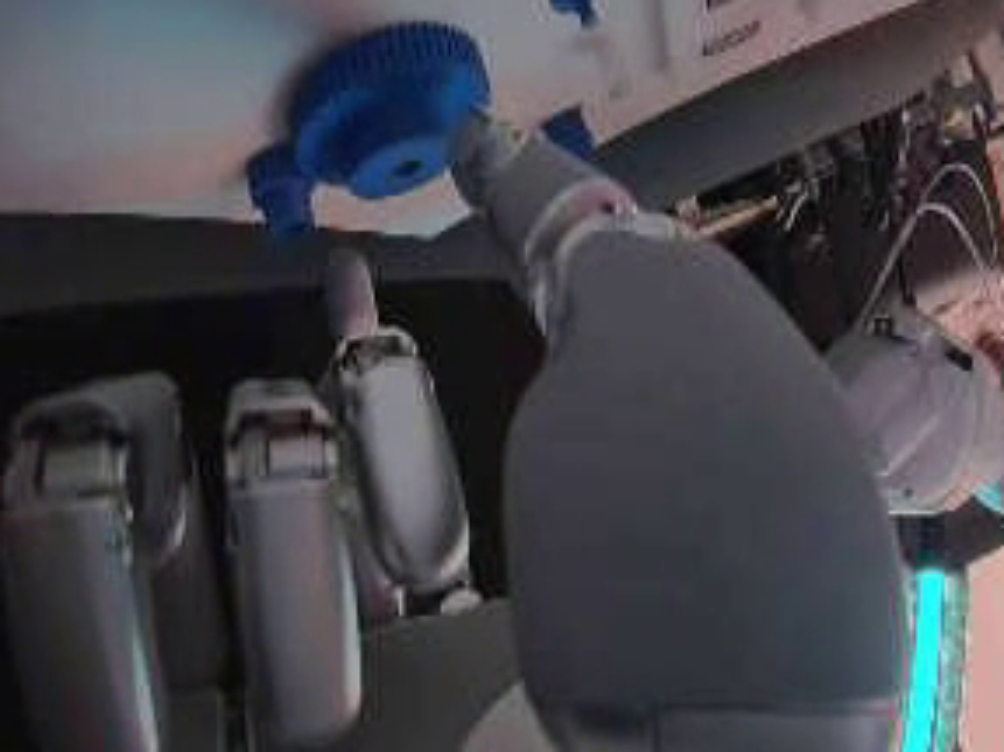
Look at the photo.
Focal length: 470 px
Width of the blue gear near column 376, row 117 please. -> roughly 2.2 in
